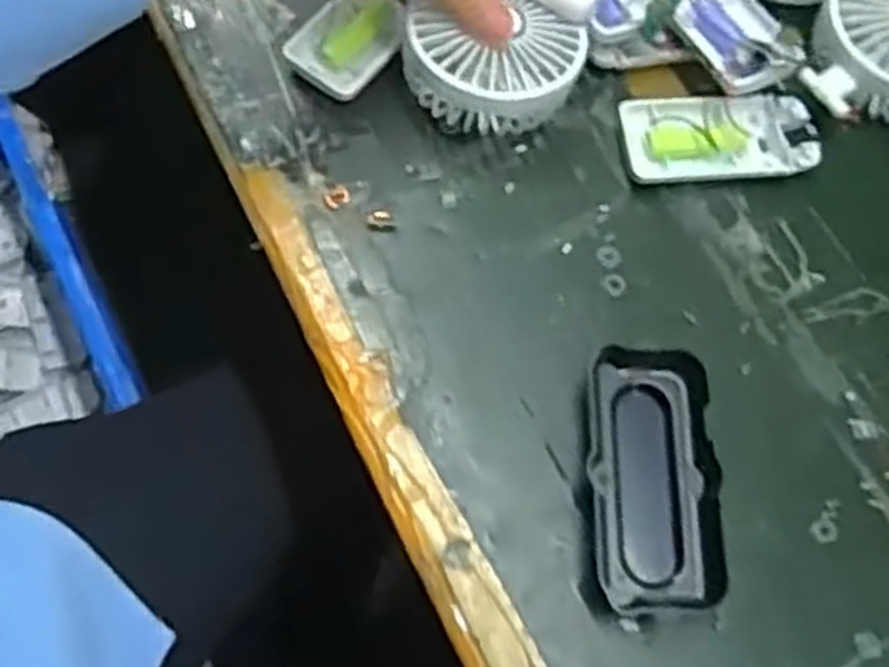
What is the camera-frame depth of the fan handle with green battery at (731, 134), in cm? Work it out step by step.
Edges: (621, 143), (819, 134)
Actual span across the view ≈ 9.8 cm
Span in pixels = √((819 − 621)² + (143 − 134)²) = 198 px
Focal length ≈ 990 px
Distance from the camera = focal length × actual span ÷ span in pixels = 990 × 9.8 ÷ 198 = 49.0 cm
